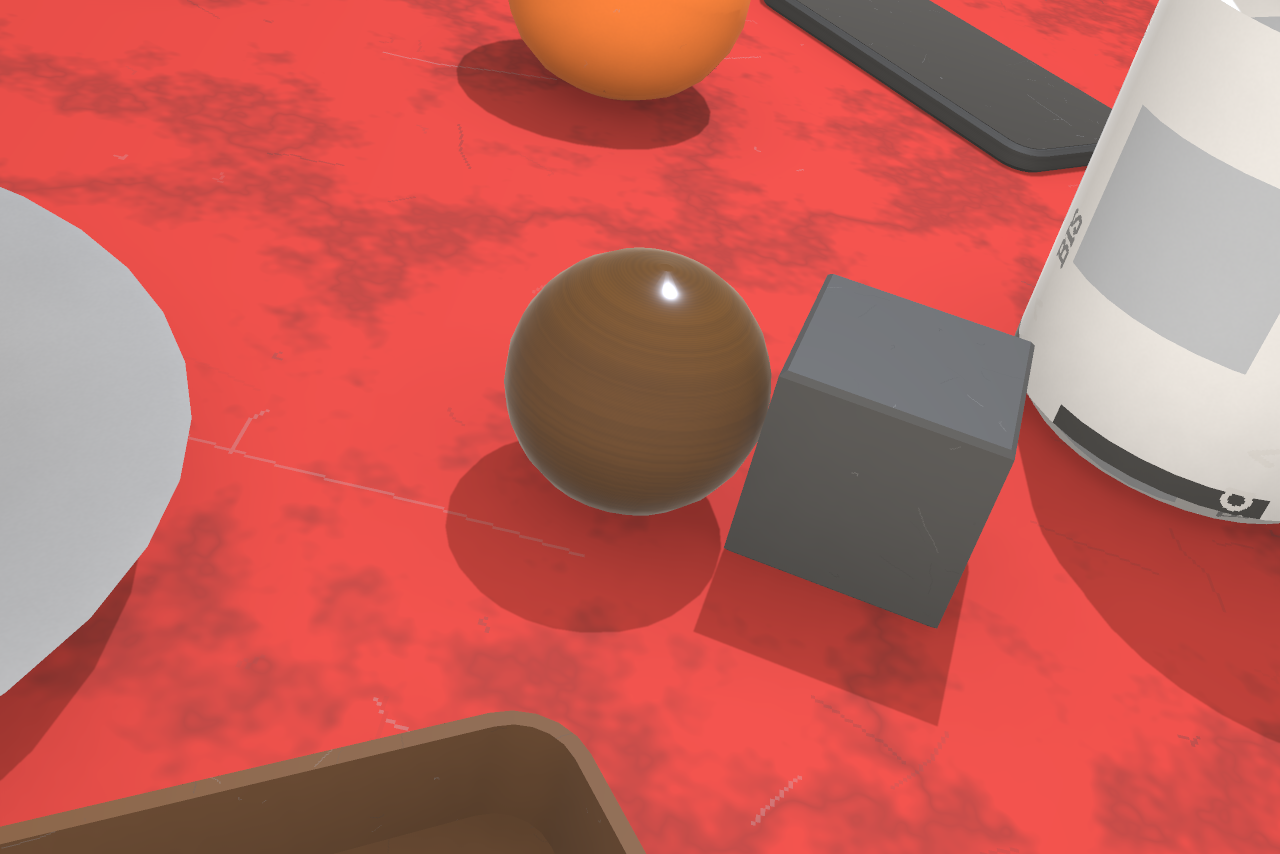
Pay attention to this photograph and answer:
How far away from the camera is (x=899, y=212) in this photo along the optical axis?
40.8 centimetres

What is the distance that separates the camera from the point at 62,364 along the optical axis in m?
0.25

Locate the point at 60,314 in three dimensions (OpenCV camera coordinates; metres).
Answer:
(-0.109, -0.021, 0.261)

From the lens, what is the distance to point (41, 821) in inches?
6.51

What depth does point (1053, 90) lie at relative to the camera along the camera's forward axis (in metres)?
0.50

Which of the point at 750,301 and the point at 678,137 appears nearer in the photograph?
the point at 750,301

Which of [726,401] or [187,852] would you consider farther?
[726,401]

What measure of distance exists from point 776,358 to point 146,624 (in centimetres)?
16.1

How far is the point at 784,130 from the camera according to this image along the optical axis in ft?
1.44

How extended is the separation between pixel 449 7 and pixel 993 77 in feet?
0.64

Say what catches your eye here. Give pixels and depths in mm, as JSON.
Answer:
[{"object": "ball", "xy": [637, 381], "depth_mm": 237}]

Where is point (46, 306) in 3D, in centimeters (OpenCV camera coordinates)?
(-11.3, -2.3, 26.3)

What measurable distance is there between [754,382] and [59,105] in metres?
0.21

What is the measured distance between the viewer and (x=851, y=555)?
0.26 metres

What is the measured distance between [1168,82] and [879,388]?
0.10 meters

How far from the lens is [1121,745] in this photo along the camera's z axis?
24.7 cm

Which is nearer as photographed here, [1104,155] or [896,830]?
[896,830]

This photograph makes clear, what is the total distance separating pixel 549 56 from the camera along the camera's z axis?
0.41m
